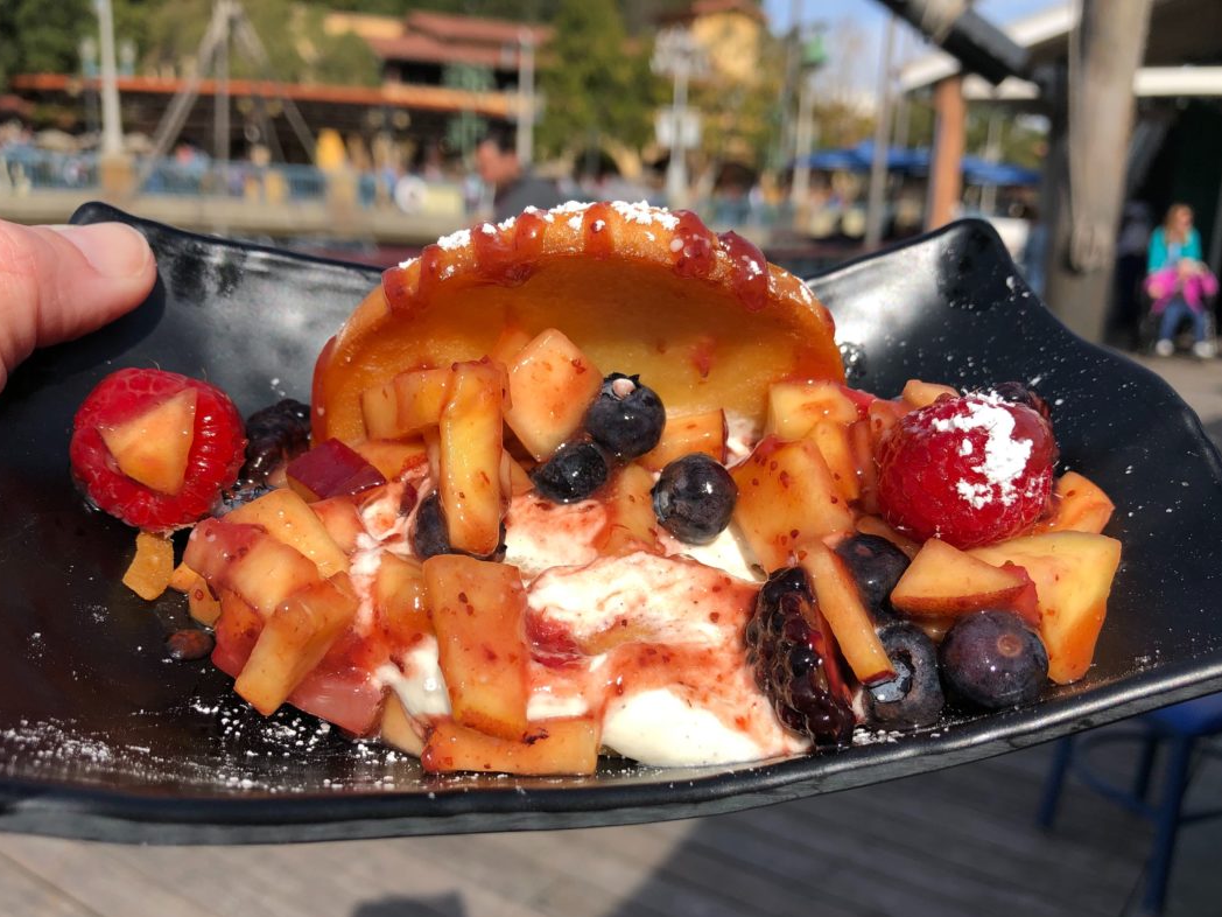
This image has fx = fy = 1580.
Estimate the camera's range to the point at x=1209, y=540. Report lengths in cm. A rough figure will do.
The camera is 21 cm from the point at x=1209, y=540.
Has the whipped cream got more than 13 cm of space between it and the camera?
Yes.
distance camera the diced peach cube seen at x=472, y=457
Report lengths in cm. A rough figure will do.
It's roughly 21 cm from the lens.
distance from camera to the raspberry seen at x=967, y=469 in cm? A rough figure will do.
I'd say 21 cm.
How far off is the blackberry seen at x=798, y=659 from whoever took this picture in cm? A rough figure will do.
Roughly 19 cm.
In this picture, how far from the camera is the point at x=638, y=526 in cm? A rough figure will do.
22 cm, roughly.
How far away does the point at x=493, y=635 sit from the point where this was shot in cm? A rough figure will do.
Somewhere near 20 cm.
What is the distance between the camera and the dessert on plate in cm? A rough figure will do.
The dessert on plate sits about 22 cm away.
